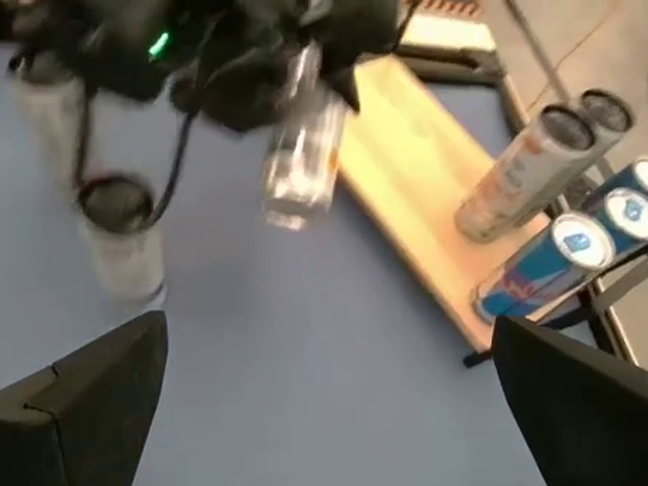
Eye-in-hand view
How far should the jaws open to grab the silver can at <114, 197>?
Options: 9 cm | 3 cm | 14 cm | 5 cm
5 cm
